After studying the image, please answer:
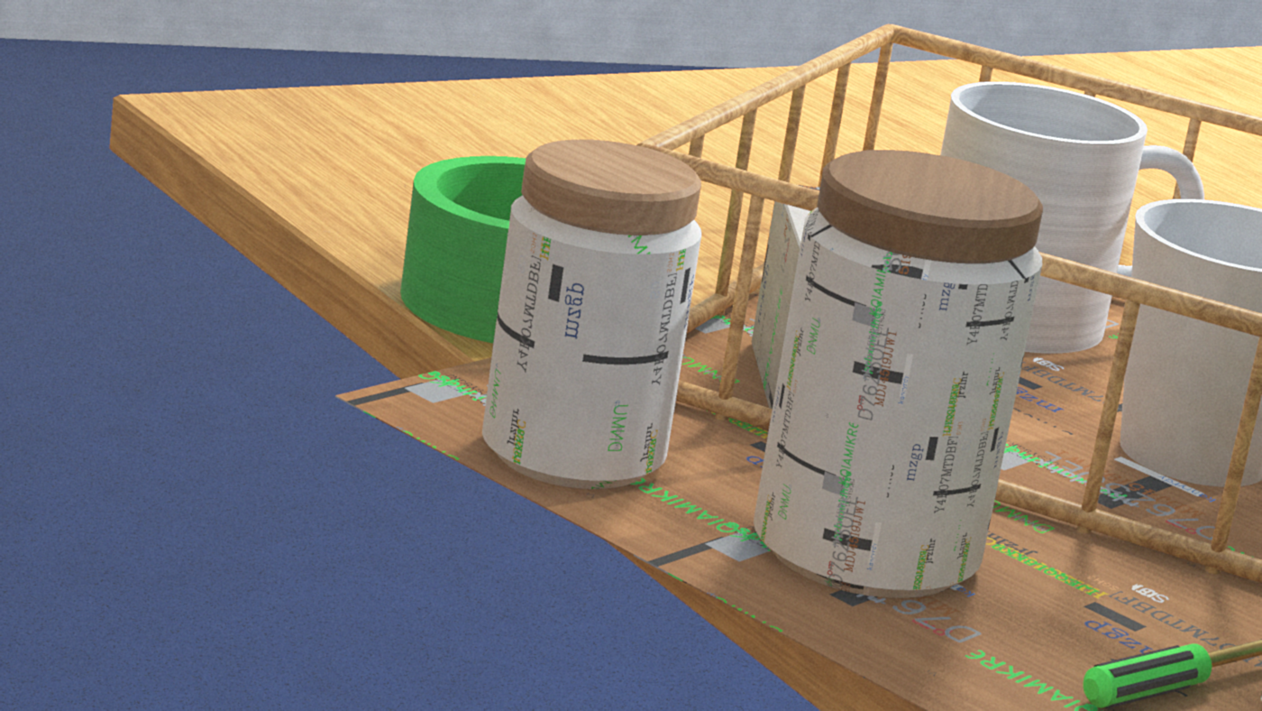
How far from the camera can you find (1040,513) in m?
1.048

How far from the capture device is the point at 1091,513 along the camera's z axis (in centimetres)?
103.9

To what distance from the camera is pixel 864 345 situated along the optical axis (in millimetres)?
934

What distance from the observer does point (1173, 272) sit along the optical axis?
1074 millimetres

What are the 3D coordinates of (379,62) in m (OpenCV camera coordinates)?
(-0.403, -0.468, 4.631)

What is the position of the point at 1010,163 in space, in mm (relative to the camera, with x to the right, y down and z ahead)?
(156, -79, 1188)

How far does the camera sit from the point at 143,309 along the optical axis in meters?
3.495

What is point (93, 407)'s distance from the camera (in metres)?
3.200

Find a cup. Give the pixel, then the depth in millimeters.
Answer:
[1190, 355], 1081 millimeters

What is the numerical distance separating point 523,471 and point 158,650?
1.744 m

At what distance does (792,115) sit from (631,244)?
255mm

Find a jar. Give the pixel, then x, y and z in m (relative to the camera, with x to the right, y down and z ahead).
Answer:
[592,313], at (-0.013, -0.014, 0.987)

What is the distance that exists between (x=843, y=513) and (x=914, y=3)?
4092 mm

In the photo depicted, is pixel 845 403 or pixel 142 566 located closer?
pixel 845 403

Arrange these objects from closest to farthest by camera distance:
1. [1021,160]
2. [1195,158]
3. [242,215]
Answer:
[1021,160]
[242,215]
[1195,158]

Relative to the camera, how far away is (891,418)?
93.9cm

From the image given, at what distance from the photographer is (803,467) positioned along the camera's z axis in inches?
37.77

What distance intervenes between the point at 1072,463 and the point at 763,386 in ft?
0.403

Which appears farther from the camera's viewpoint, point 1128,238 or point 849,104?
point 849,104
